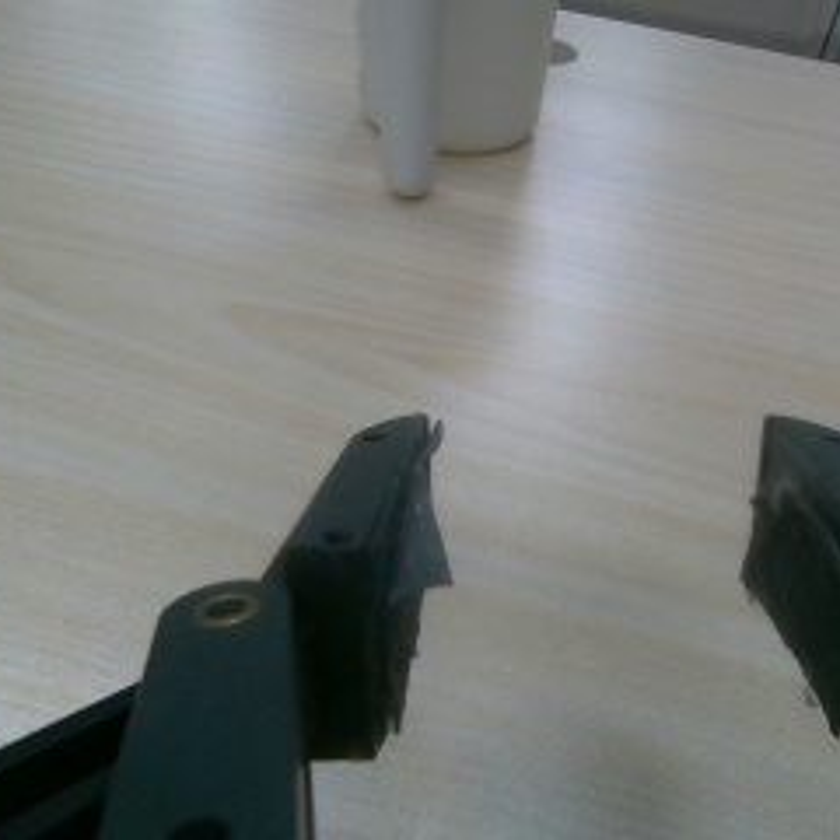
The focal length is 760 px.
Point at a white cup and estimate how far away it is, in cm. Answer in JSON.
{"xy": [470, 89], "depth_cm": 26.5}
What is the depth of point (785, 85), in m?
0.388
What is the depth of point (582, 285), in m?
0.230
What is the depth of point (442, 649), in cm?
13.8
